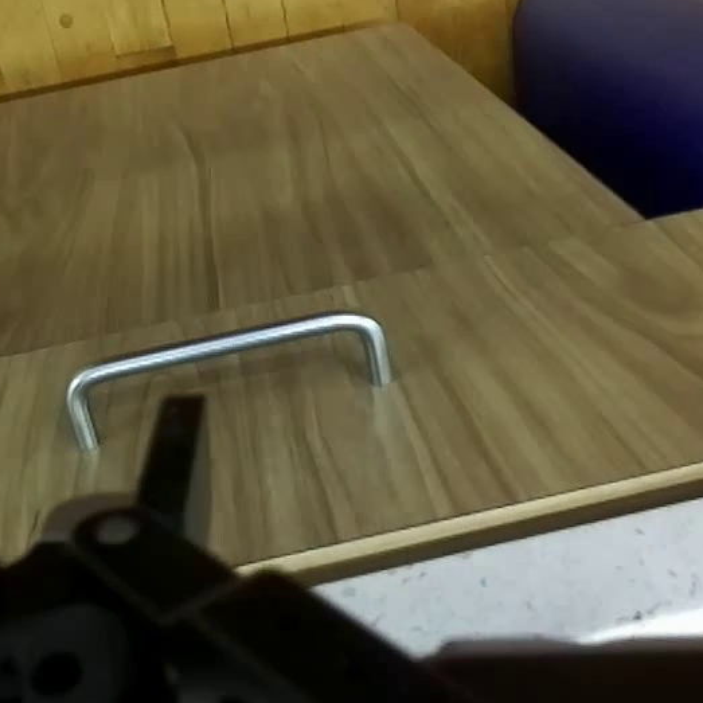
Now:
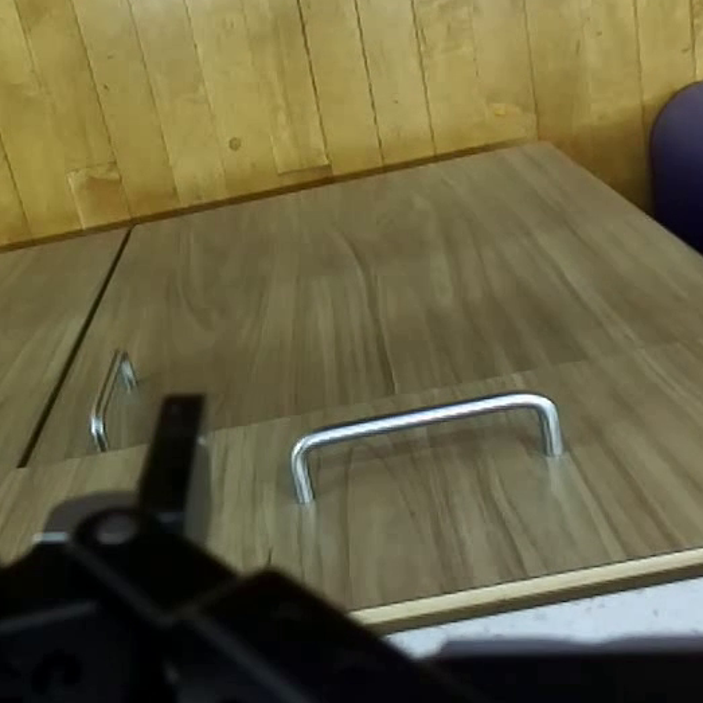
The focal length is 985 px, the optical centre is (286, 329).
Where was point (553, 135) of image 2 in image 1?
[412, 15]
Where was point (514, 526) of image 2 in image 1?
[328, 474]
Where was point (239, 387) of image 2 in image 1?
[45, 301]
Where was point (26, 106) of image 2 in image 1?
out of view
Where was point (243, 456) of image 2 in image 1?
[23, 390]
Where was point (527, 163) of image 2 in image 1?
[383, 46]
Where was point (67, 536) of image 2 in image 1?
on the gripper
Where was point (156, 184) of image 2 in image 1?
out of view
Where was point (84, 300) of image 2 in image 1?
out of view
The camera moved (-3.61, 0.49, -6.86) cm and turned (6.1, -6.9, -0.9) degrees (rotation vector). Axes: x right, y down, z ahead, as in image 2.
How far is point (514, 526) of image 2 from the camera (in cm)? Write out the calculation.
In image 1: (328, 474)
Lens distortion: small
Without the rotation = (328, 474) rotated by (-6.1, 6.9, 0.9) degrees = (447, 588)
Shift in x = 447 - 514 = -67 px
Pixels from centre = 447 - 286 = 161 px
Depth = (focal length * move right - pixels from centre * move ahead) / shift = (985 * (-3.61) - 161 * (-6.86)) / (-67) = (-3555.85 - (-1104.46)) / (-67) = -2451.39 / (-67) = 36.6 cm
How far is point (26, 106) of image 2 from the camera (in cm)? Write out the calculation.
In image 1: out of view, so can't triangulate
Depth by eye ≈ 102.9 cm
